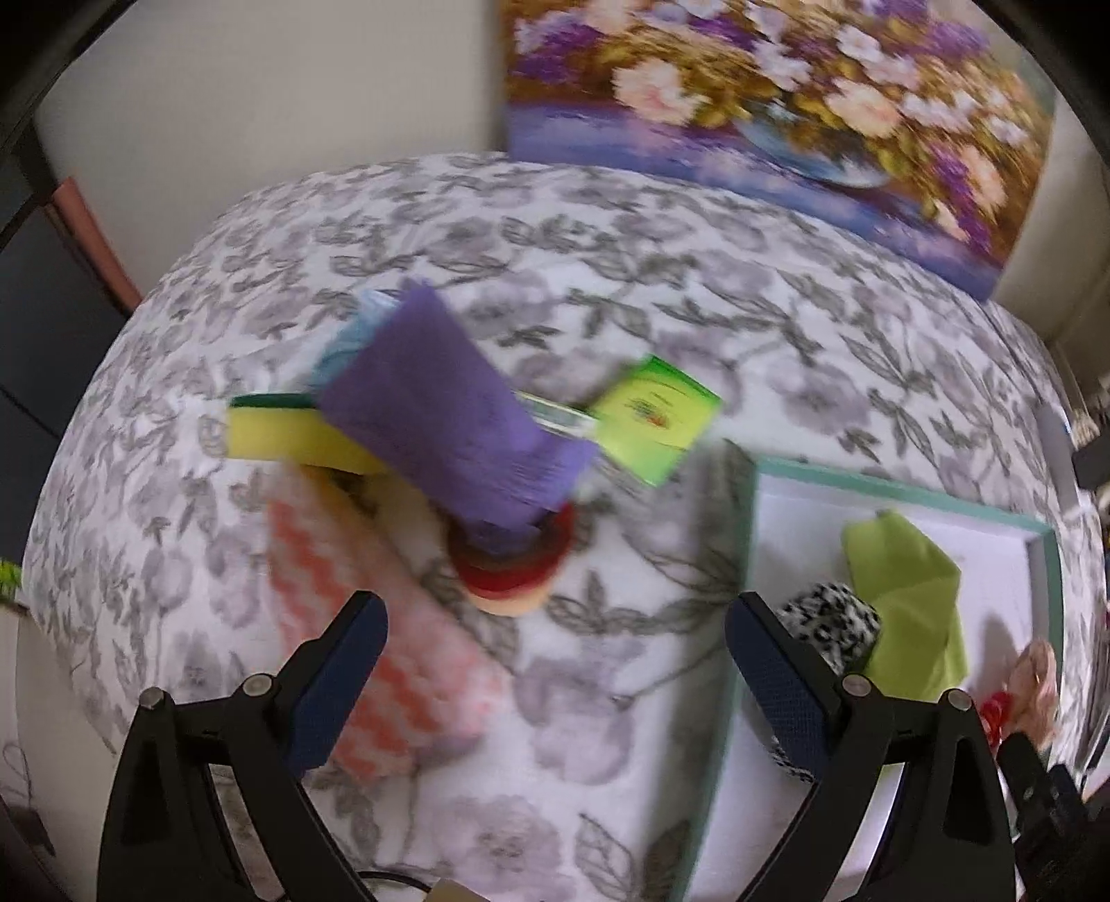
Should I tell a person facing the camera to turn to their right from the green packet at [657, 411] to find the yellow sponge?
yes
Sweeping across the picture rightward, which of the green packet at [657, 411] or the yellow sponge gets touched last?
the green packet
